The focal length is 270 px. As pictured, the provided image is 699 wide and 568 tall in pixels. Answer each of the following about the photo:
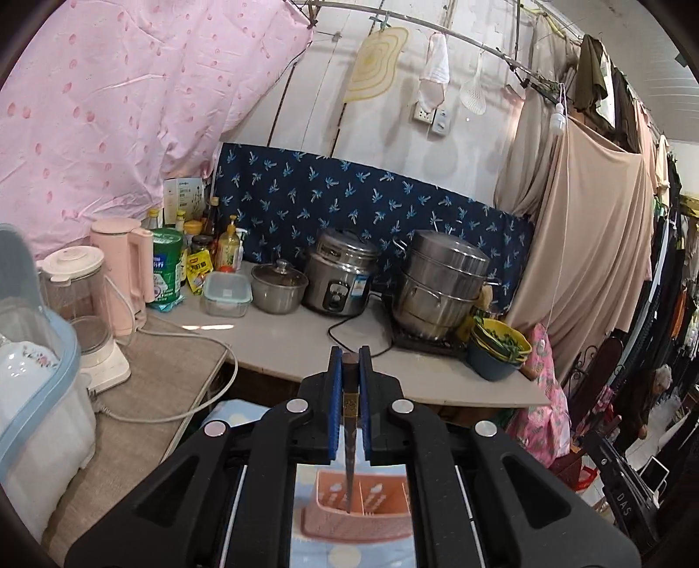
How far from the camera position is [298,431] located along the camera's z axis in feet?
0.225

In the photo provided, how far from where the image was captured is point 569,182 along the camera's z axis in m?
0.843

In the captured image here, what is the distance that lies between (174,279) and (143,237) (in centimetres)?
25.3

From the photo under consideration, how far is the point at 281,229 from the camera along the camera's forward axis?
109.7 cm

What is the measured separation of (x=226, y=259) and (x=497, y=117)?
139.7 centimetres

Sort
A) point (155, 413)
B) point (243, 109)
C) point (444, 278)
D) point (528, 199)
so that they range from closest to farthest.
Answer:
1. point (155, 413)
2. point (444, 278)
3. point (243, 109)
4. point (528, 199)

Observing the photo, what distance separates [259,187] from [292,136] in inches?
10.62

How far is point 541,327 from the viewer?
1050mm

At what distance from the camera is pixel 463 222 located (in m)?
1.068

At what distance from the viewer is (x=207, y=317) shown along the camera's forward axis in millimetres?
676

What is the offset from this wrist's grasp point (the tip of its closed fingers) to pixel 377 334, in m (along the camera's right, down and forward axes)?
(0.090, 0.139, 0.755)

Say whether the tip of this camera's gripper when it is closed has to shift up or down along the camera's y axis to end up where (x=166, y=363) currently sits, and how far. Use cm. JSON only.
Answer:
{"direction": "down", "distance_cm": 13.0}

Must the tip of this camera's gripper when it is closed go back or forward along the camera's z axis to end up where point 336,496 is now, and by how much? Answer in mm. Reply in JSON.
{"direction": "forward", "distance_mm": 165}

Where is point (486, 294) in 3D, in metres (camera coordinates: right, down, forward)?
(0.515, 0.042, 0.925)

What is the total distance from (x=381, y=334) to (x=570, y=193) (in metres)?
1.066

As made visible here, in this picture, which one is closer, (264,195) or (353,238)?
(353,238)

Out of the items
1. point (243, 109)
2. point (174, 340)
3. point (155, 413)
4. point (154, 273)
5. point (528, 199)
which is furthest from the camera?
point (528, 199)

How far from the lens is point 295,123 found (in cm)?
100.8

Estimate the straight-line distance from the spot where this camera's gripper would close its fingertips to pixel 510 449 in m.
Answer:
0.092

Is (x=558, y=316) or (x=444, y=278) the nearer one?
(x=444, y=278)

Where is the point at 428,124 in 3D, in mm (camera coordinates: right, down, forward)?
(348, -705, 1007)

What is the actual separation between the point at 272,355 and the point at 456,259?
22.38 inches

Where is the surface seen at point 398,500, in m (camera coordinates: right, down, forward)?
(0.071, 0.319, 0.294)

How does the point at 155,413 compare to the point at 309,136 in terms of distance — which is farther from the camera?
the point at 309,136

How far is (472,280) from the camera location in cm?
75.9

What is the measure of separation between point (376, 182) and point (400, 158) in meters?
0.209

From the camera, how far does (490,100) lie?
38.17 inches
